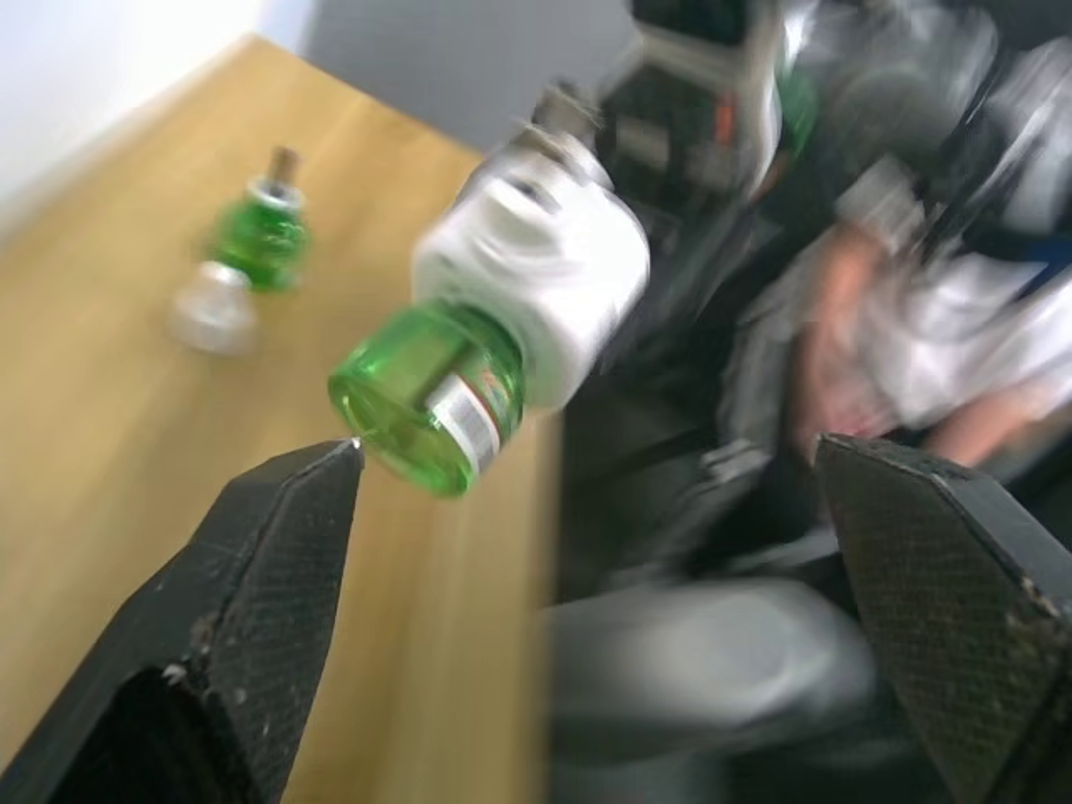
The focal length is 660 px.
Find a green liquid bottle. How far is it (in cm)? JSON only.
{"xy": [429, 392], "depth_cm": 14.9}
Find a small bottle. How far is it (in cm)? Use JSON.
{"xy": [262, 238], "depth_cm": 33.5}
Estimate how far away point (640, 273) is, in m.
0.170
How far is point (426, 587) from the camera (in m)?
0.294
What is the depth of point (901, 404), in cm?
90.7
